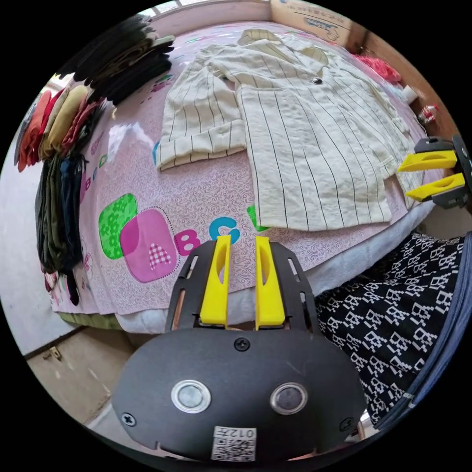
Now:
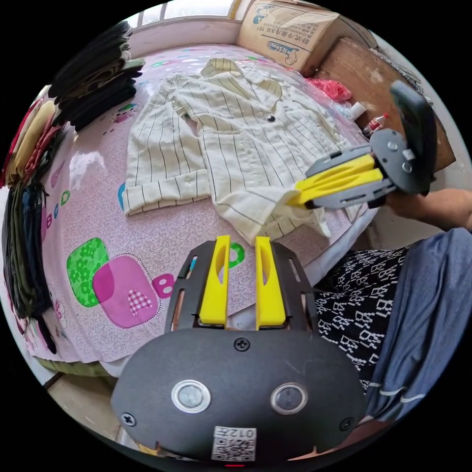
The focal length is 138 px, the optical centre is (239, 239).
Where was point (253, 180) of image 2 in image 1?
[298, 136]
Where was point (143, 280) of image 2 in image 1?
[166, 235]
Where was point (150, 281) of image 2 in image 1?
[173, 236]
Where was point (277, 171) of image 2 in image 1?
[327, 130]
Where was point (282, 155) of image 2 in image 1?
[332, 115]
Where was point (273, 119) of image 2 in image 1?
[320, 81]
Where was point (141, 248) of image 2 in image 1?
[169, 202]
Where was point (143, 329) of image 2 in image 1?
[158, 285]
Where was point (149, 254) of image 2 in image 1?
[175, 208]
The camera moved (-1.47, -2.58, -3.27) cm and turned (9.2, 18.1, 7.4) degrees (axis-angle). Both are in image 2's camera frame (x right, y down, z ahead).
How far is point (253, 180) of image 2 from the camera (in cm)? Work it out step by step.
Same point in image 1: (298, 136)
Lens distortion: too large to triangulate
Estimated depth ~ 23.9 cm
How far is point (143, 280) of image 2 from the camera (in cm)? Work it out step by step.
Same point in image 1: (166, 235)
Lens distortion: too large to triangulate
Estimated depth ~ 18.1 cm
